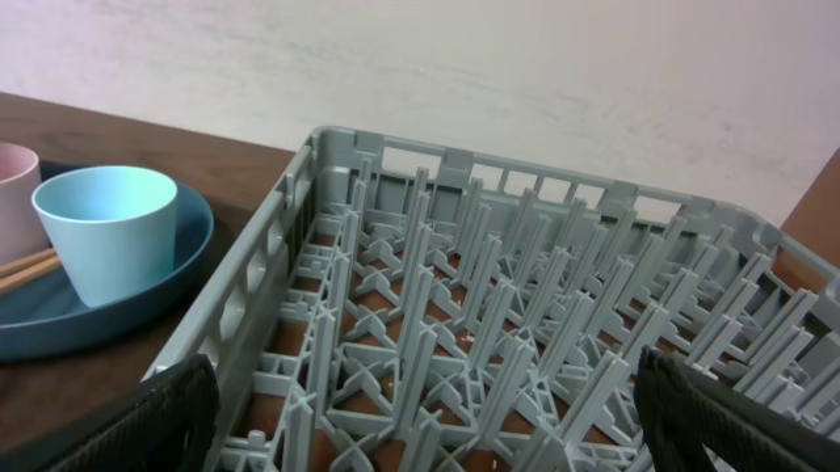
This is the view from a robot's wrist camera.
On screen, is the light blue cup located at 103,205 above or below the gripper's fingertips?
above
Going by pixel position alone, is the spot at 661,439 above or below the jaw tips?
below
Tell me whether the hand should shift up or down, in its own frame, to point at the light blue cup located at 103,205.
down
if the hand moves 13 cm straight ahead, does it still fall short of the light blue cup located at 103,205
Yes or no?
yes
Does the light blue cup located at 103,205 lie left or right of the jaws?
left
